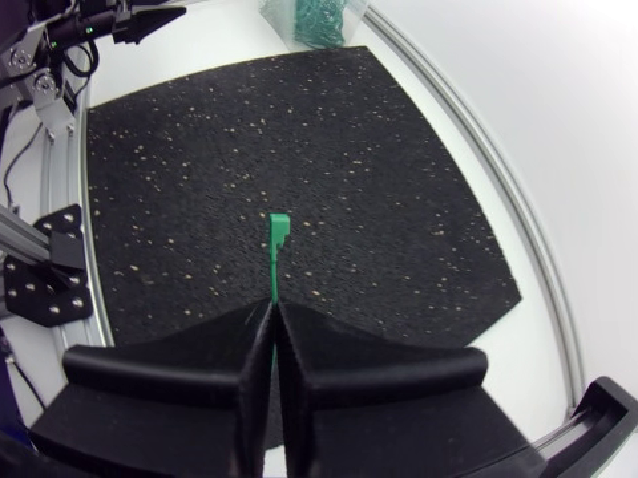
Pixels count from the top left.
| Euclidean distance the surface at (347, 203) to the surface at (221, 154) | 7.7 in. |
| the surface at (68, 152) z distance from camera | 13.1 in. |
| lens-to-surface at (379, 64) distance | 21.8 in. |
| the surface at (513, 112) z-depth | 17.8 in. |
